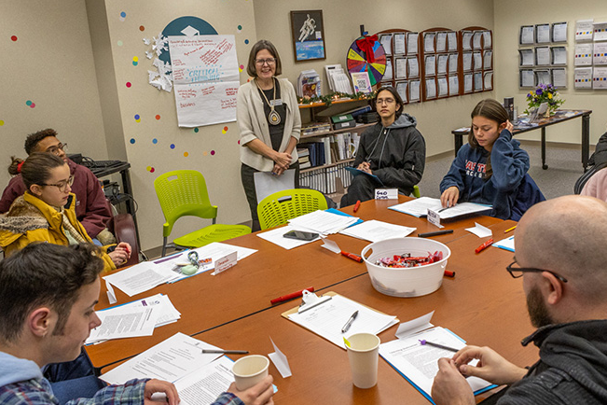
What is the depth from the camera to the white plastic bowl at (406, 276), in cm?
165.6
